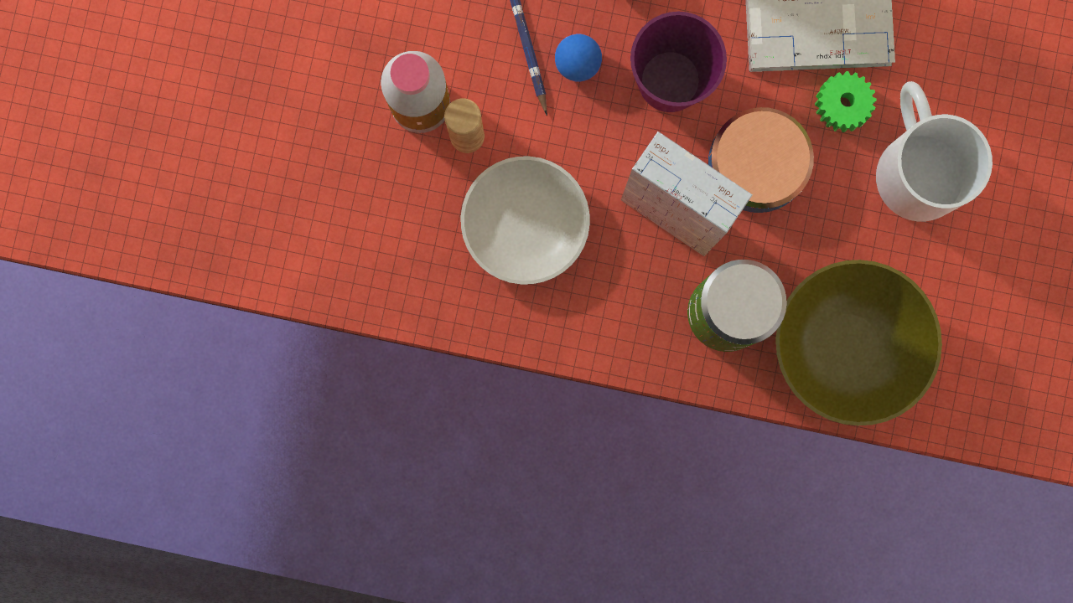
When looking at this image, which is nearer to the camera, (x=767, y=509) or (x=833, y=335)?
(x=833, y=335)

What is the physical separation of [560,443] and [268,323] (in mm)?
404

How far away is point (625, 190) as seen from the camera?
1320mm

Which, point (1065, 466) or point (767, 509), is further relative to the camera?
point (767, 509)

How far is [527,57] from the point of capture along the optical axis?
54.46 inches

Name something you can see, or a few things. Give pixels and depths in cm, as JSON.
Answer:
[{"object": "gear", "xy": [851, 92], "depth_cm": 136.7}, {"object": "bottle", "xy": [416, 91], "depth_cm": 127.2}]

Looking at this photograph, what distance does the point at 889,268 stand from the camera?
1.32 m

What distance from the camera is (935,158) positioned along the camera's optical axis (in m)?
1.38

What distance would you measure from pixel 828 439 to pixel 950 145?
2.515 feet

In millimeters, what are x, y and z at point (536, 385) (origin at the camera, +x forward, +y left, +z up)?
(2082, -1, -108)

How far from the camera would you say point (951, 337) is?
4.500 ft

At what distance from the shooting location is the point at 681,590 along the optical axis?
6.763 ft

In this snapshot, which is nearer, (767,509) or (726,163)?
(726,163)

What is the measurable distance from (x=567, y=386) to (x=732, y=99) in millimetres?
760

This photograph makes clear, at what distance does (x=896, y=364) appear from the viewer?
1359mm

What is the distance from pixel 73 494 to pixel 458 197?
92.8 centimetres

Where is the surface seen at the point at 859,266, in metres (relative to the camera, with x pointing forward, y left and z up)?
(1.332, -0.264, 0.028)

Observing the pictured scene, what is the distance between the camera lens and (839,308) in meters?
1.37
